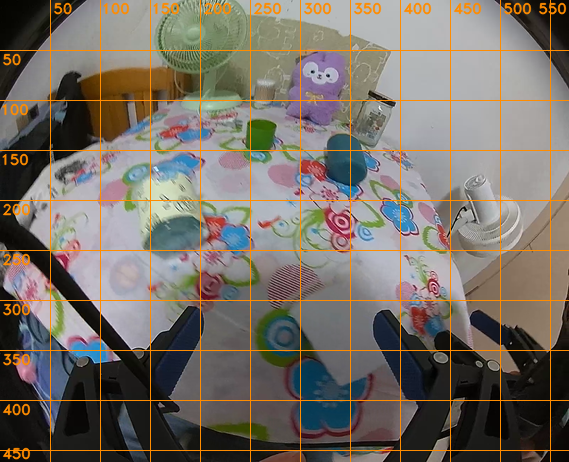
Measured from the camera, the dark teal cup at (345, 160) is 31.2 cm away.
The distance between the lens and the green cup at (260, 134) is 32.9 cm.
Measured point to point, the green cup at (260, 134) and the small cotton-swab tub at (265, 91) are 30.3 cm apart.
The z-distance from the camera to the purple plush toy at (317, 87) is 43.1 cm.
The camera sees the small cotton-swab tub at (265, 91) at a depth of 49.7 cm.
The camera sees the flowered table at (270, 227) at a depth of 25.7 cm.
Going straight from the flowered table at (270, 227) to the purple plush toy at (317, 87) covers 42.2 cm.
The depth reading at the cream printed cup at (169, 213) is 16.4 cm.
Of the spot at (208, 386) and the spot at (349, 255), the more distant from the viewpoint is the spot at (349, 255).
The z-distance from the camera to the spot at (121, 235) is 20.5 cm.
